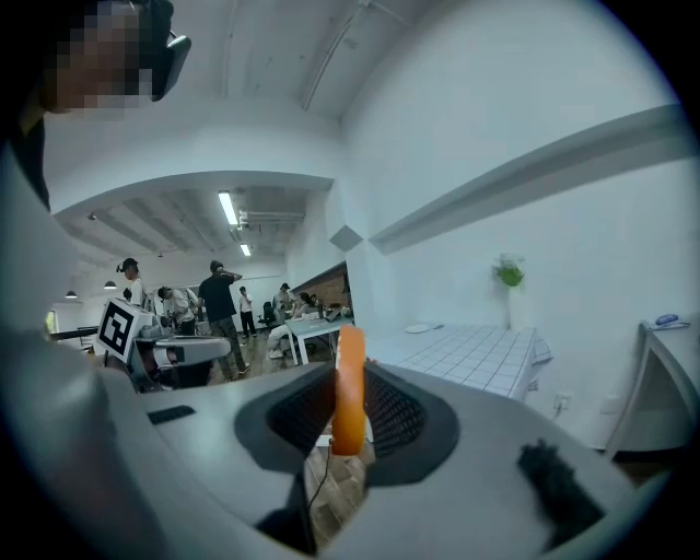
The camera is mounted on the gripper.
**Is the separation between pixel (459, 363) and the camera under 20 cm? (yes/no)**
no

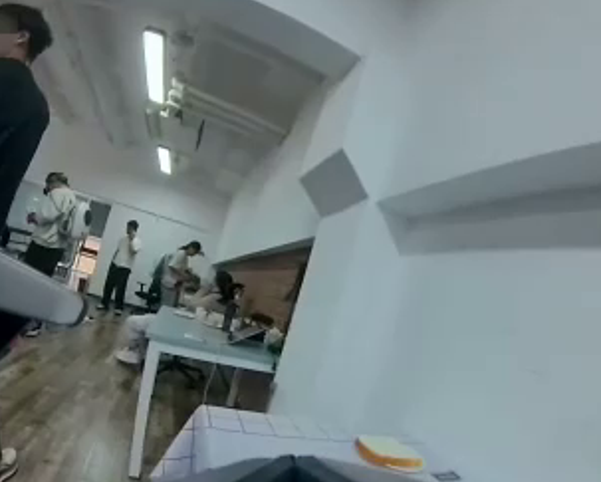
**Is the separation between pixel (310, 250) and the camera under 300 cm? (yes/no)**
yes

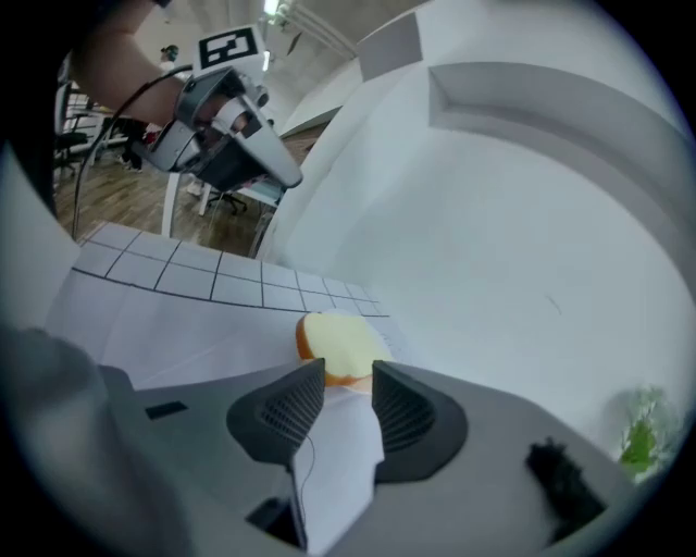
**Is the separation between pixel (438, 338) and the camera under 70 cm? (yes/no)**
yes

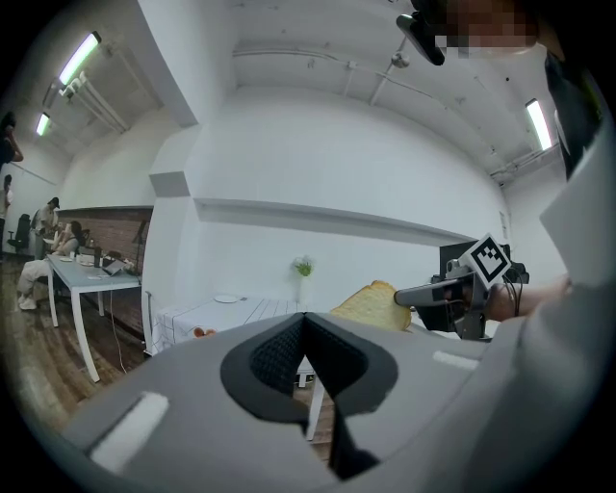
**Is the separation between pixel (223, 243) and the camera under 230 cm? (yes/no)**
yes

